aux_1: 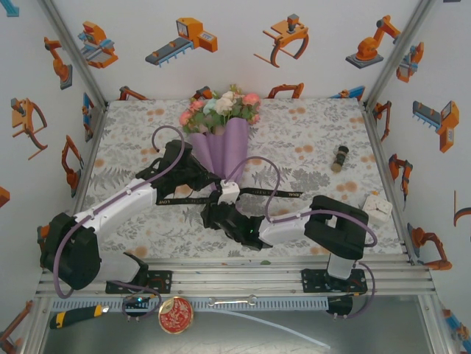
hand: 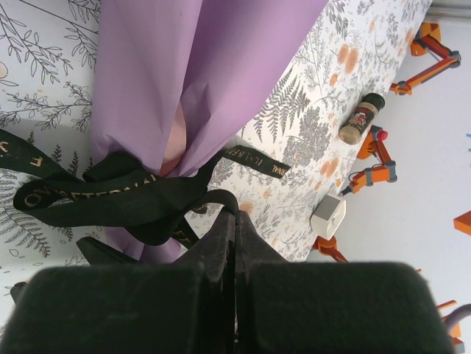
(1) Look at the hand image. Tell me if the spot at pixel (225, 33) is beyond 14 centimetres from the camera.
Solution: Yes.
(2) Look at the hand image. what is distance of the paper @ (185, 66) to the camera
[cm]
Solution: 15.3
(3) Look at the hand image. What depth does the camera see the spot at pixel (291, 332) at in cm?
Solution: 2.9
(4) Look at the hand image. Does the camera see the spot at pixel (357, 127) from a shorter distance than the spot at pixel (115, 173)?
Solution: No.
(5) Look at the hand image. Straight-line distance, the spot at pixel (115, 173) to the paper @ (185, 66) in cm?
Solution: 9.1
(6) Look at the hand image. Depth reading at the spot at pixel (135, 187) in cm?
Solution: 19.8
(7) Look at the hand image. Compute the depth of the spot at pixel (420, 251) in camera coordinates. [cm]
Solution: 66.1
